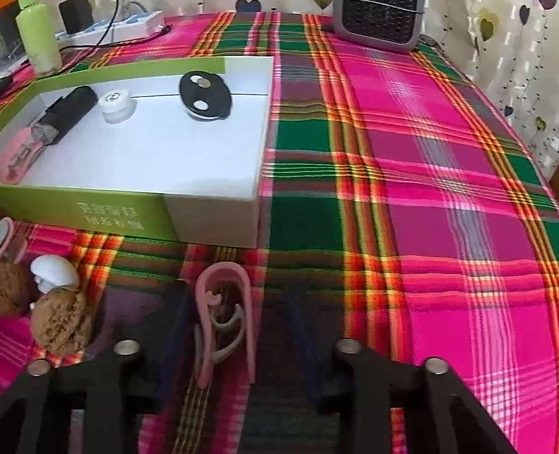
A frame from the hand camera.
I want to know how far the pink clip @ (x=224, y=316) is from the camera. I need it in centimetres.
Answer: 12.2
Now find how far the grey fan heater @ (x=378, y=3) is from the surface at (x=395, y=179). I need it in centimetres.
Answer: 25.8
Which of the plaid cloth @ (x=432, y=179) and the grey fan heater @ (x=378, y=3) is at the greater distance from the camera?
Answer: grey fan heater
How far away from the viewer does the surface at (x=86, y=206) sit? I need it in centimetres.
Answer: 12.3
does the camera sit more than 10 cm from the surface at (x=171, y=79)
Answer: Yep
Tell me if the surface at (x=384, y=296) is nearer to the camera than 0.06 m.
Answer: Nope
